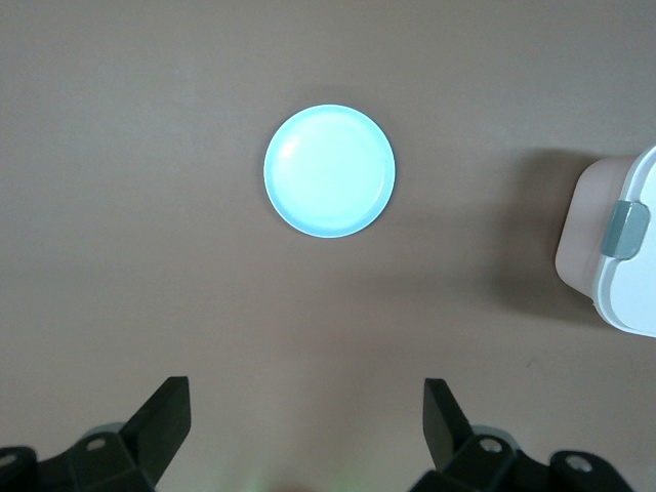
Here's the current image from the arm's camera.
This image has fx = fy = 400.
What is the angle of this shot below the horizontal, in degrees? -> 79 deg.
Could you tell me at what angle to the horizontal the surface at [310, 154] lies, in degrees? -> 2 deg.
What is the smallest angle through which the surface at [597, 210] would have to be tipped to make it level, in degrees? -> 83 deg.
